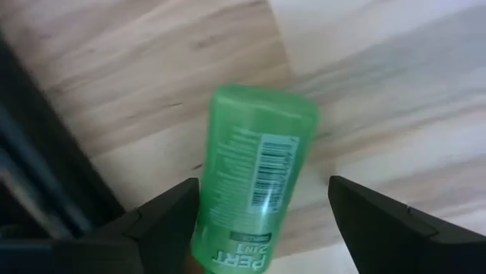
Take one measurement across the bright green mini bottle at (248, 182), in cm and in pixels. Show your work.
Physical size ≈ 3.6 cm
Edges: (202, 176), (293, 188)
Apparent size = √((293 - 202)² + (188 - 176)²) = 92 px
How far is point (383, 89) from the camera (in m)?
0.101
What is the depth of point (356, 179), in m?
0.118
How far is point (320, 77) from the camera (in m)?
0.102
